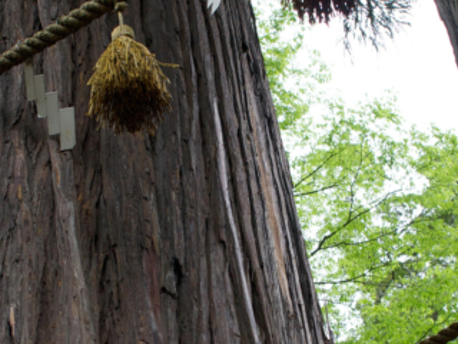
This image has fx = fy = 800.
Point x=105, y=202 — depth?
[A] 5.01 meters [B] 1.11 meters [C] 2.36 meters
C
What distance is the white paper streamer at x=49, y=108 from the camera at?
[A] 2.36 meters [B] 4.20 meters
A
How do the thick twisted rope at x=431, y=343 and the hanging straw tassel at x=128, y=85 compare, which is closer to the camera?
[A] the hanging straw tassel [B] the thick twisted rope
A
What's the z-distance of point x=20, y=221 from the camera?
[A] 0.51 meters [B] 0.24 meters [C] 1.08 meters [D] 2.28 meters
D
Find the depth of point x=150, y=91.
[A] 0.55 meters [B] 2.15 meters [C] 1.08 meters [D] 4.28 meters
B
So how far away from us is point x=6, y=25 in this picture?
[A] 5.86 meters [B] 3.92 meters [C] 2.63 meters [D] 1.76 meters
C
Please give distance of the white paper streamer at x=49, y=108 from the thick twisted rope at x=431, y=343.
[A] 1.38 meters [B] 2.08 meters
B
